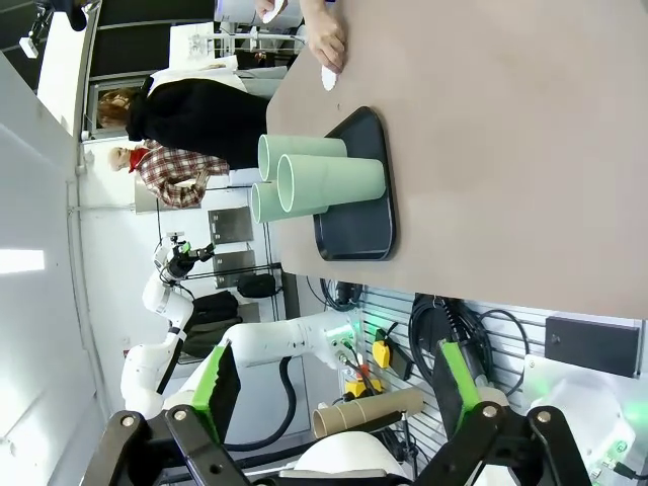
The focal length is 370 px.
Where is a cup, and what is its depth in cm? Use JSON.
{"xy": [311, 181], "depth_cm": 51.3}
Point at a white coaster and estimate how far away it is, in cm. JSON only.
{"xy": [329, 78], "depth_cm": 72.0}
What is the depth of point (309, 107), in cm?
84.1
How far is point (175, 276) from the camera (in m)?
1.13
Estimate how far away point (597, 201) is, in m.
0.25
